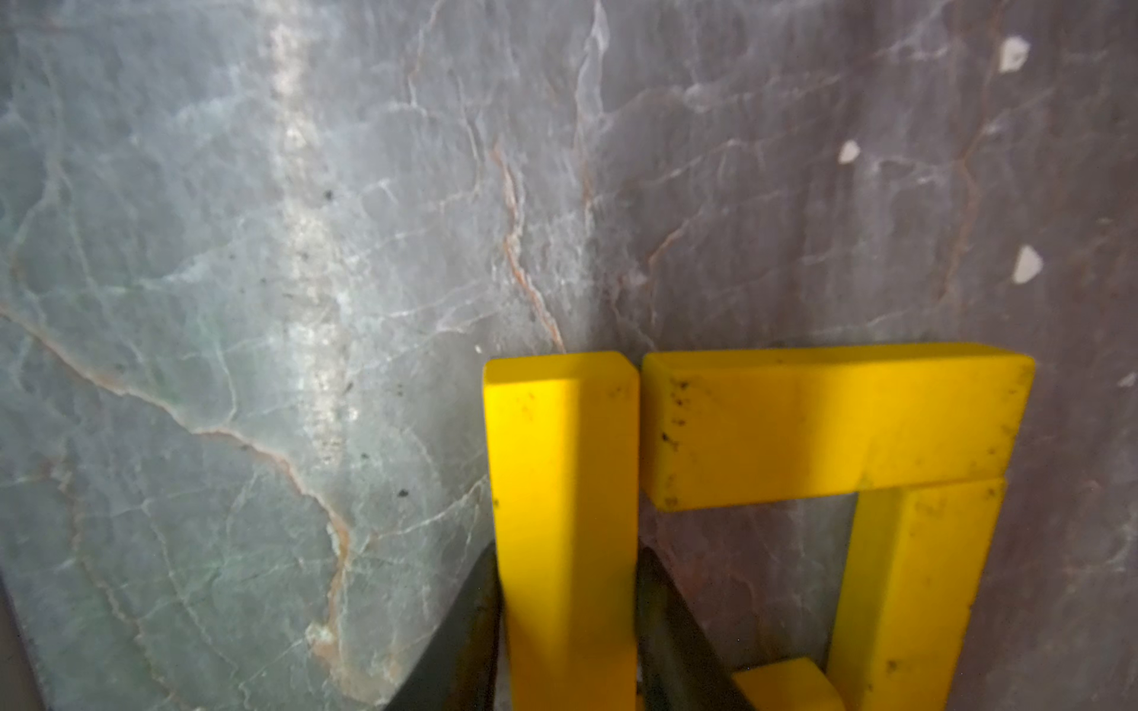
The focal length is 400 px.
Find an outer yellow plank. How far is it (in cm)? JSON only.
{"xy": [563, 403], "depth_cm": 7.1}
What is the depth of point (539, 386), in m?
0.07
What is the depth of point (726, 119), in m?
0.08
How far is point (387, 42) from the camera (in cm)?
7.0
